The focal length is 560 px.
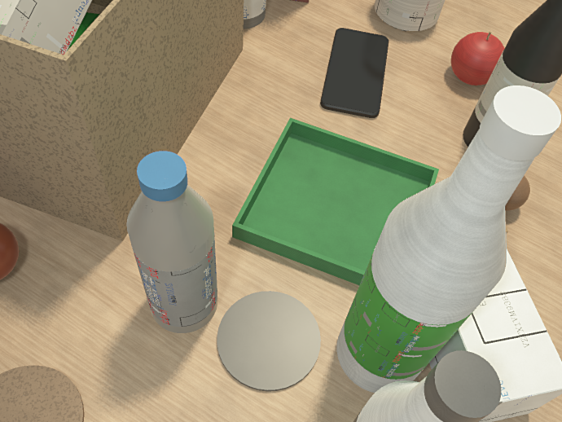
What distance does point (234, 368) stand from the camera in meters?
0.473

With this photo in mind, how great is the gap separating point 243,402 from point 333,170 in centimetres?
25.9

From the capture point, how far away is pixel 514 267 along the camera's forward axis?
462mm

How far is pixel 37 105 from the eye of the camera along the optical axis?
408 mm

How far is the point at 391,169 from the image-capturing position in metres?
0.608

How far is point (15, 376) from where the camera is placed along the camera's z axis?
0.457m

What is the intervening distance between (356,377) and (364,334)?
0.075 metres

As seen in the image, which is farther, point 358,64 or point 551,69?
point 358,64

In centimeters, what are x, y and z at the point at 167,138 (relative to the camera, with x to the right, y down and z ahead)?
(-11.2, -7.1, 56.1)

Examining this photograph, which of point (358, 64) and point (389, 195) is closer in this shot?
point (389, 195)

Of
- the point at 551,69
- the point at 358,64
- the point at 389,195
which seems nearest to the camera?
the point at 551,69

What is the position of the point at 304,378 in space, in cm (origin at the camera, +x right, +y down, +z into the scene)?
(2.0, 14.2, 47.7)

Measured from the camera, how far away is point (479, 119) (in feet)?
1.989

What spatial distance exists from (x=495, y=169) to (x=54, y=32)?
0.391m

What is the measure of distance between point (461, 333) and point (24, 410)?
34.5 centimetres

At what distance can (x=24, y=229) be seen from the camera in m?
0.539

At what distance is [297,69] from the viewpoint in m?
0.690
